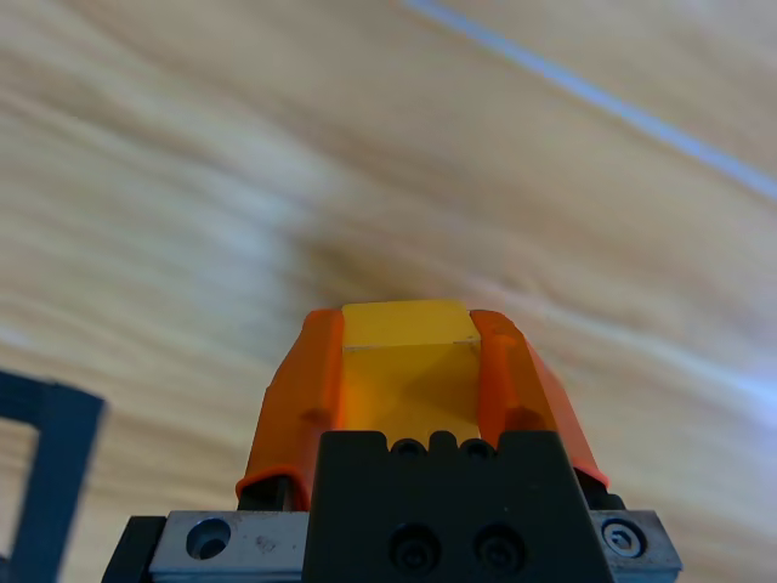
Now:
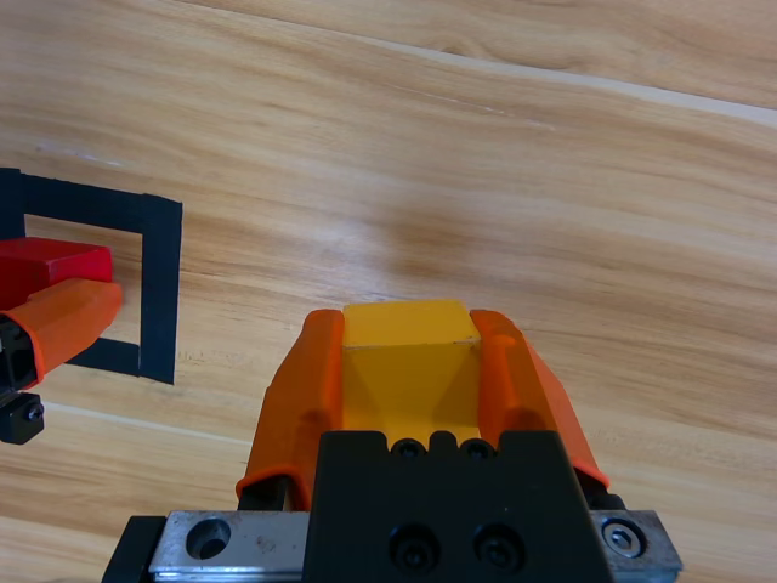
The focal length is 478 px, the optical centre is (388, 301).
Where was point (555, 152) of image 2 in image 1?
[585, 403]
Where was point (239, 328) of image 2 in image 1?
hidden
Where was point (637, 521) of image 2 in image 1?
on the gripper
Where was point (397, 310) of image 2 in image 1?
moved
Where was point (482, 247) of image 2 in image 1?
hidden
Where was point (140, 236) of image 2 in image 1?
[33, 429]
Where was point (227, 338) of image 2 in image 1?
hidden
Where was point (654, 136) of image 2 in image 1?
[683, 401]
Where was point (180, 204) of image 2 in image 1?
[104, 399]
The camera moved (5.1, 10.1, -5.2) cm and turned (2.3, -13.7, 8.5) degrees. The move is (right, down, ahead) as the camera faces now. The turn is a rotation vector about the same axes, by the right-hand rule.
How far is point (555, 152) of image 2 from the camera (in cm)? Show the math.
In image 1: (585, 403)
Lens distortion: small
With the camera's turn undone = (585, 403) rotated by (-2.3, 13.7, -8.5) degrees = (757, 396)
Shift in y = 396 − 152 = 244 px
Pixels from centre = 396 − 301 = 95 px
Depth = (focal length × move down − pixels from centre × move ahead) / shift = (478 × 10.1 − 95 × (-5.2)) / 244 = (4827.8 − (-494)) / 244 = 5321.8 / 244 = 21.8 cm
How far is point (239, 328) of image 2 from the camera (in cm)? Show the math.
In image 1: hidden, so can't triangulate
Depth ≈ 25.2 cm
